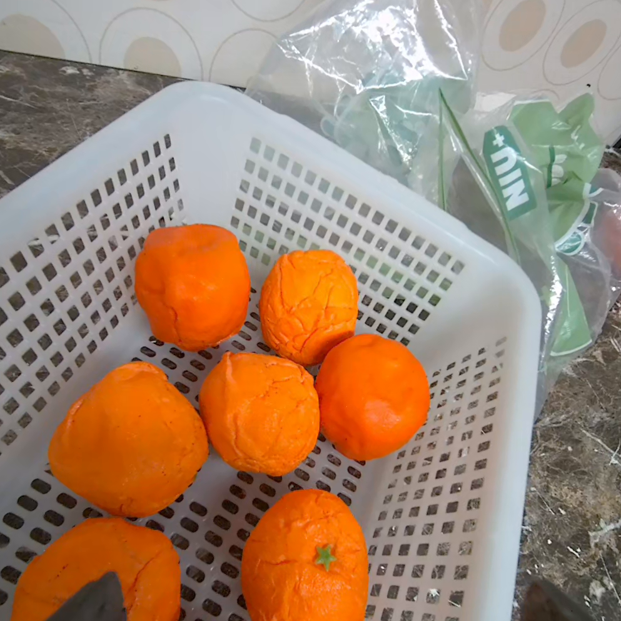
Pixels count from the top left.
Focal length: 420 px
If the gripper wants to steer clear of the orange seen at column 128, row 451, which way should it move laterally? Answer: Right.
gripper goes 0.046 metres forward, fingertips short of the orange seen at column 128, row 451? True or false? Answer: True.
